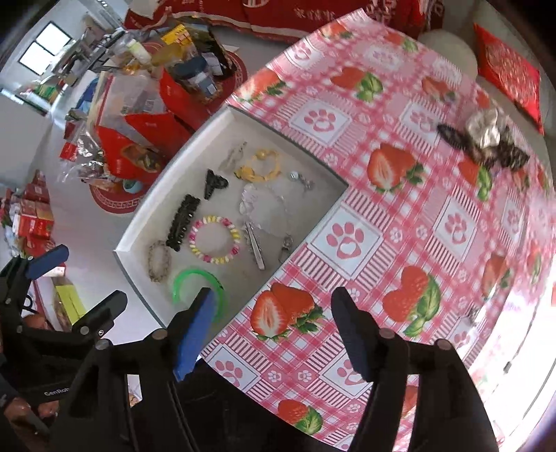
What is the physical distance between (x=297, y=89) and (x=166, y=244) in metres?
0.315

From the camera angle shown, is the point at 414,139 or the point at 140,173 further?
the point at 140,173

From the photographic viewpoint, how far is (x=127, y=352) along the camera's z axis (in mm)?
65

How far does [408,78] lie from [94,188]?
1.033 metres

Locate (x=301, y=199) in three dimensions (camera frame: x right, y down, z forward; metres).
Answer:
(0.036, -0.046, 0.257)

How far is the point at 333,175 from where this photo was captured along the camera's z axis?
0.750ft

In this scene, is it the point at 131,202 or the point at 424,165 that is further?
the point at 131,202

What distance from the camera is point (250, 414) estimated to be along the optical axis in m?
0.242

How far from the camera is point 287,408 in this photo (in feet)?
0.755

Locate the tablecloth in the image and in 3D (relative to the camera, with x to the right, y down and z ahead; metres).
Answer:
(400, 216), at (0.163, -0.027, 0.237)

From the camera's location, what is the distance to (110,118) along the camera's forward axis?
45.5cm

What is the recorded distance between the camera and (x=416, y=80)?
24.9cm

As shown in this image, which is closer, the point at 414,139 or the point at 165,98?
the point at 414,139

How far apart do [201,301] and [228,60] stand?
2.307 ft

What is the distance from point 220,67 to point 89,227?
2.832 ft

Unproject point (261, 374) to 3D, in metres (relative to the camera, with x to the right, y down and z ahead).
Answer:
(-0.015, 0.185, 0.245)

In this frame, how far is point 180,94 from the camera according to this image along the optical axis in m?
0.404

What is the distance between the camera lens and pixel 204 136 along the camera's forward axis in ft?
0.894
